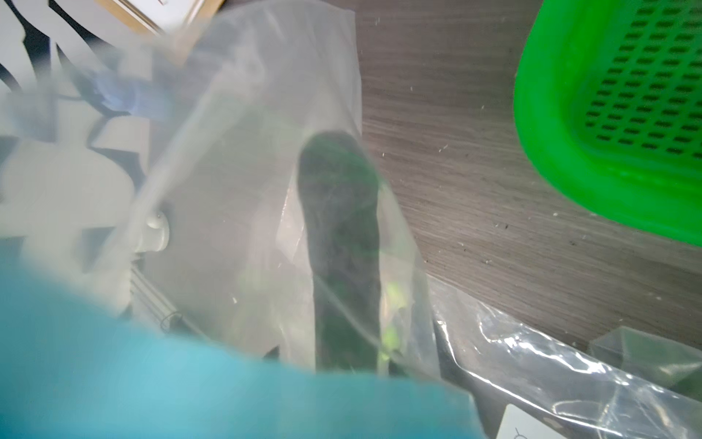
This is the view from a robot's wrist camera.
how to center the jaws on the green basket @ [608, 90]? left or right, up or down, how much
Answer in inches.
=> 7.2 in to the right, then 3.4 in up
Tool tip moves 2 in along its heading. Still short of the green basket afterwards? (yes/no)
=> yes
